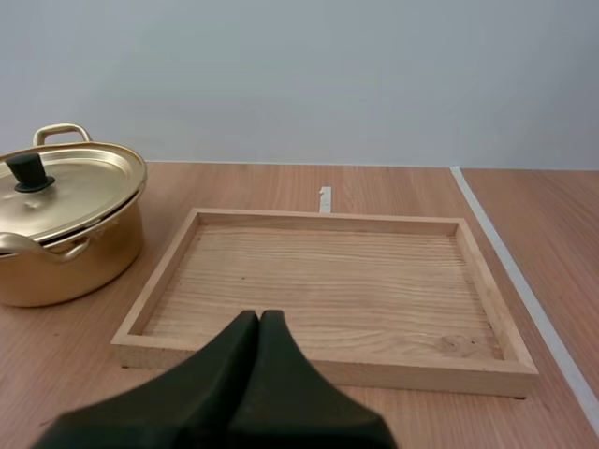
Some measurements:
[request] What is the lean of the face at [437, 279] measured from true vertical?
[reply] Approximately 90 deg
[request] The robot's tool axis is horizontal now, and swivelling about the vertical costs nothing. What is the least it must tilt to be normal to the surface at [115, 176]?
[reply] Approximately 81 deg
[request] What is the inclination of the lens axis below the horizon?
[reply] Approximately 36 deg
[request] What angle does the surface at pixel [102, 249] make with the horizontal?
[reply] Approximately 77 deg
